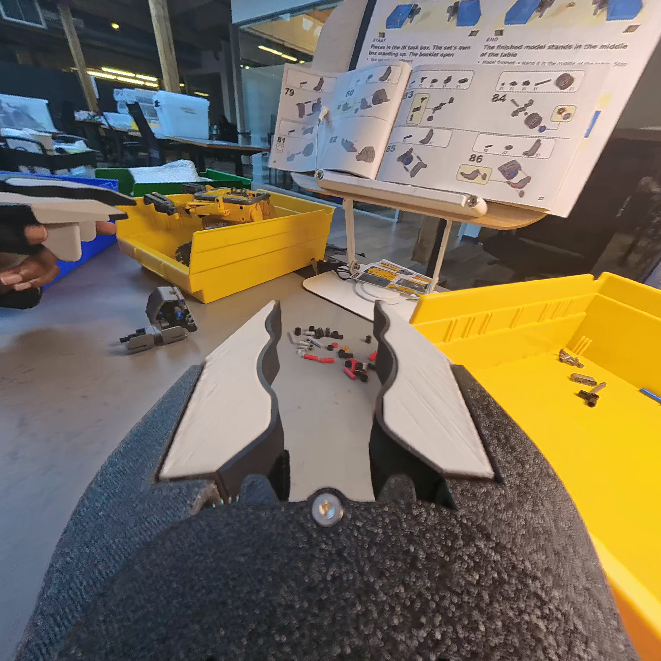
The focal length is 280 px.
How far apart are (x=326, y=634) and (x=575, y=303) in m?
0.414

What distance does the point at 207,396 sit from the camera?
8.0cm

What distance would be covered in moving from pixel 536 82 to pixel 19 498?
53.2 centimetres

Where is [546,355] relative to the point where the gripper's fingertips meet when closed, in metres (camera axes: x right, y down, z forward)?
(0.275, 0.046, 0.199)

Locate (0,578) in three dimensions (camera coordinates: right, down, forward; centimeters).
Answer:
(-17.1, 12.9, 14.4)

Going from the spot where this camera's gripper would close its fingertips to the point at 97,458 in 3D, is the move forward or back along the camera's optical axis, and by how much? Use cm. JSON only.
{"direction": "forward", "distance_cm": 4.6}

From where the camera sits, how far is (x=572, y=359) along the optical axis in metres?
0.338

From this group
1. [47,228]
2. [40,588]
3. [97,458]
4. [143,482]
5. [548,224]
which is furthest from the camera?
[548,224]

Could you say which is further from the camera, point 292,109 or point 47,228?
point 292,109

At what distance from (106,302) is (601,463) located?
1.840 feet

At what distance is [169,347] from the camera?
30.5cm

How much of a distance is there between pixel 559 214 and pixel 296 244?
0.346 metres

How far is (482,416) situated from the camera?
75 mm

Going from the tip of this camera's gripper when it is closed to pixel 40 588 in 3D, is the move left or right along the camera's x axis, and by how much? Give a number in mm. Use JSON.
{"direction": "left", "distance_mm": 149}

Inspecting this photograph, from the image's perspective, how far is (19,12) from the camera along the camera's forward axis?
14.601 feet

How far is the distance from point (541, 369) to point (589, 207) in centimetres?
179.8

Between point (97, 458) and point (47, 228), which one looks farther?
point (47, 228)

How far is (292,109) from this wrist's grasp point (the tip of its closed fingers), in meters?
0.381

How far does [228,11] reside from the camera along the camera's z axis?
15.791ft

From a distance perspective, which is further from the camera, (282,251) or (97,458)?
(282,251)

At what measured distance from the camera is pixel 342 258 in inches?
23.31

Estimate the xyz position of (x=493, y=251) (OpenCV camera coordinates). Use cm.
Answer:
(103.1, -50.2, 175.4)

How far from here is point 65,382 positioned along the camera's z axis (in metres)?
0.252

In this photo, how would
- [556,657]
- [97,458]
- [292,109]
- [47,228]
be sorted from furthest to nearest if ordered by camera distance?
[292,109], [47,228], [97,458], [556,657]

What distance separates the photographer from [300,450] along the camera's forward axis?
0.218 meters

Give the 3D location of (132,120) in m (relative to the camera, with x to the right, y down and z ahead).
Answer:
(-2.953, -3.127, 4.126)

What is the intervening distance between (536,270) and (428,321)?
1948 mm
